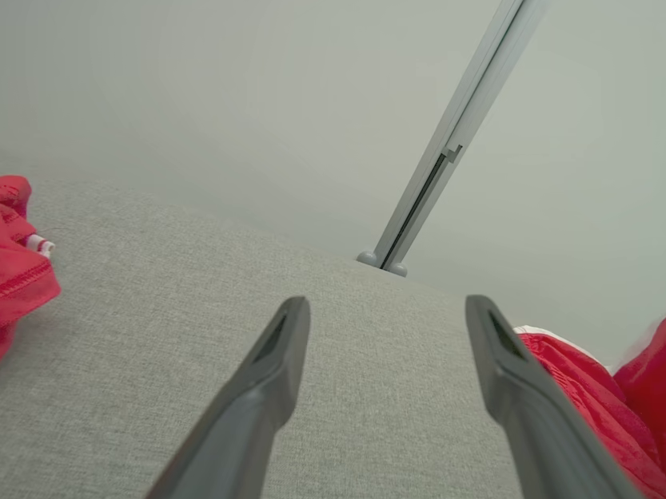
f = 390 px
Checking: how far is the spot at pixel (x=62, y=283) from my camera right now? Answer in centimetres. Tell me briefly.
26.0 cm, roughly.

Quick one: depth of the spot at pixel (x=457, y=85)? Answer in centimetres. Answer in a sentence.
Its depth is about 65.4 cm.

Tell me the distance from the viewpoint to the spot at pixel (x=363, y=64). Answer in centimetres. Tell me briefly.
64.4 cm.

